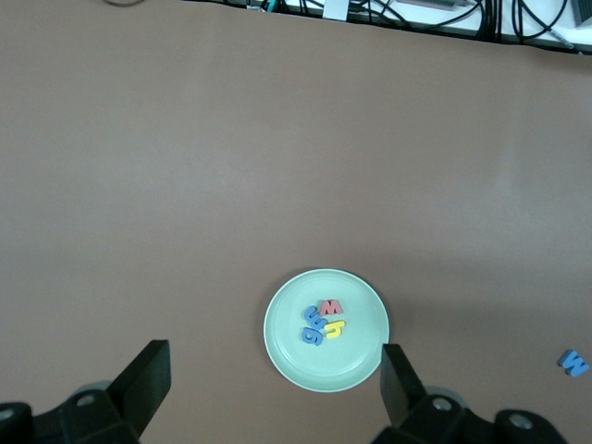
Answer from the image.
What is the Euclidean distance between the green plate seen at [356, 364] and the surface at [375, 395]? Straight line: 2.6 in.
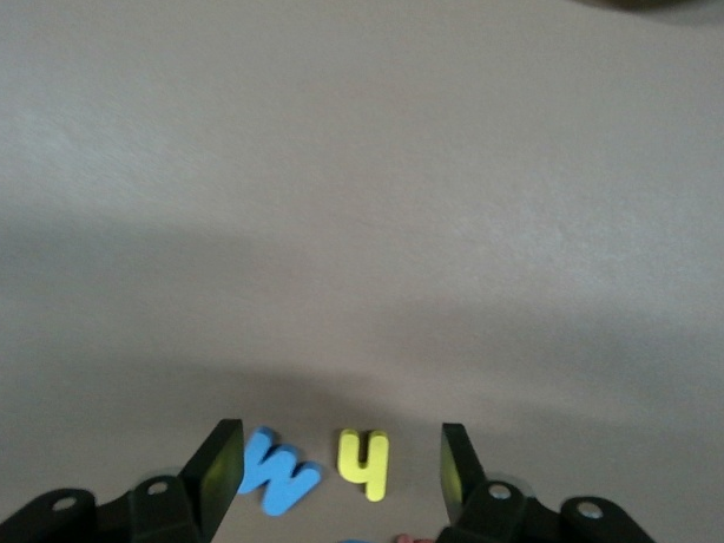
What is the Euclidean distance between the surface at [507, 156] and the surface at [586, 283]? Straight line: 2.9 in.
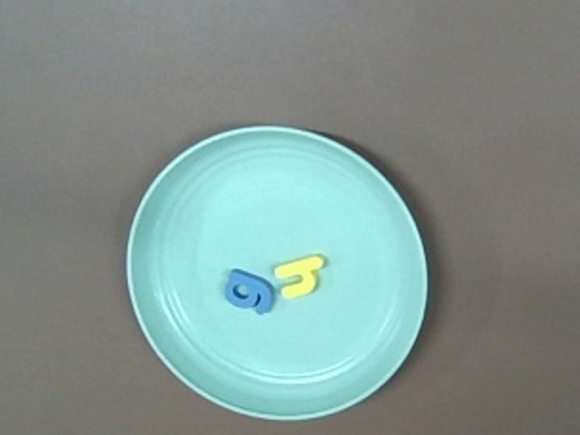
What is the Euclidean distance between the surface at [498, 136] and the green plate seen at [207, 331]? Straight line: 9.5 in.
